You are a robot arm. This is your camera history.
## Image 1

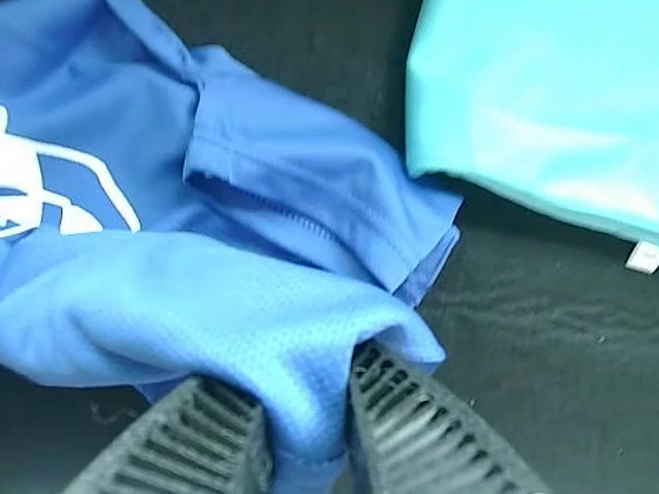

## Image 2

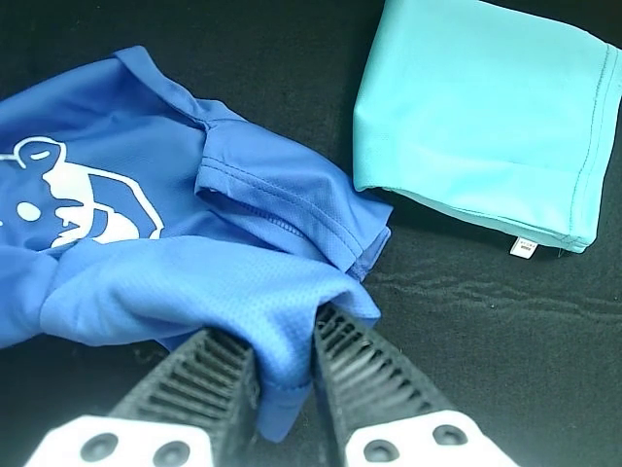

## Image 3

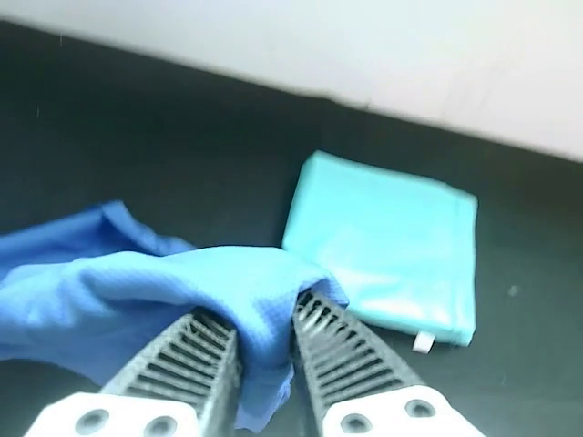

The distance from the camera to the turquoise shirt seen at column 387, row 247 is 37 cm.
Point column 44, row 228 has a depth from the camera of 32 cm.
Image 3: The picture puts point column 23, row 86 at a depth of 39 cm.
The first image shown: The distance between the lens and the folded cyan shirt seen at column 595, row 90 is 28 cm.
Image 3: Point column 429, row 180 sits 44 cm from the camera.
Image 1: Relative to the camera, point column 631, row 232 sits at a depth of 28 cm.
